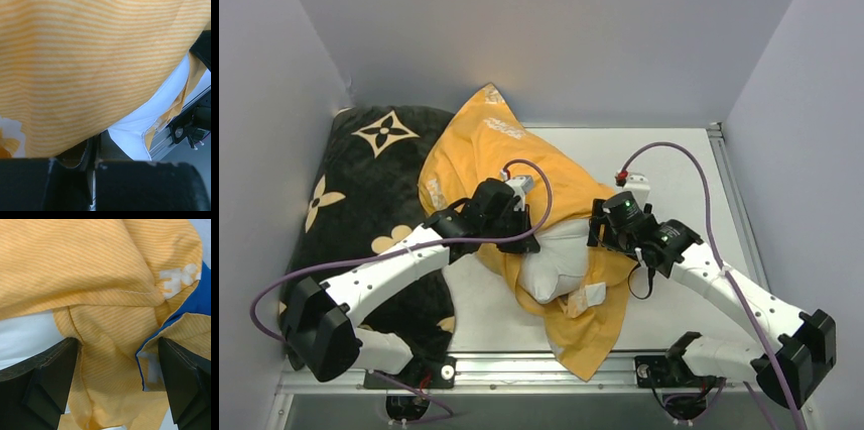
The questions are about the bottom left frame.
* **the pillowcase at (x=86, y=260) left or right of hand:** Left
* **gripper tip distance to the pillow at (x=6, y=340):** 7.9 cm
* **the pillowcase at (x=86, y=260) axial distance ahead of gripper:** 1.1 cm
